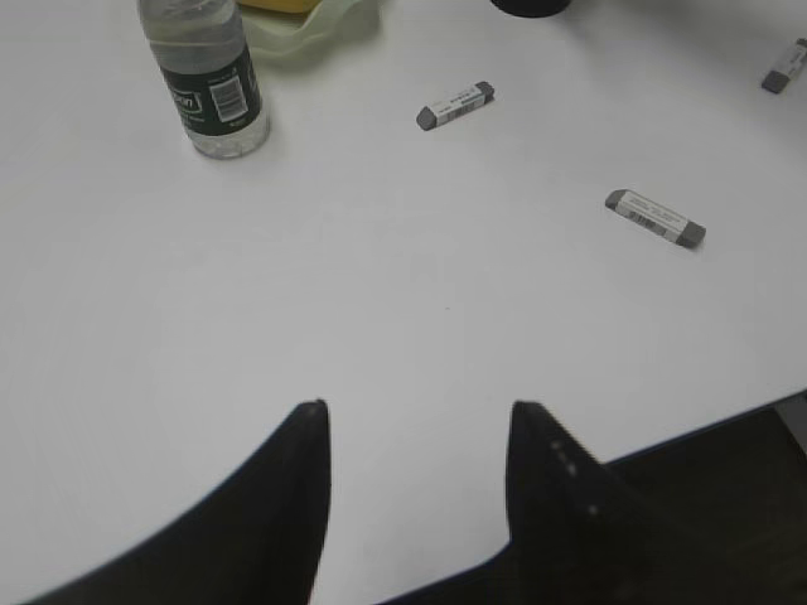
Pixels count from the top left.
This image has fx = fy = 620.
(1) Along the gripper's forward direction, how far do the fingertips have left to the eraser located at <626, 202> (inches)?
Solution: 12.2 inches
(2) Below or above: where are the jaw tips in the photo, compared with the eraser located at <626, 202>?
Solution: below
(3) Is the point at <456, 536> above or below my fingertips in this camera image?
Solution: below
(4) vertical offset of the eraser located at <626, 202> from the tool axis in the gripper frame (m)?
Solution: down: 0.029 meters
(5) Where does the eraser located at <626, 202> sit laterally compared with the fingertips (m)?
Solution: right: 0.145 meters
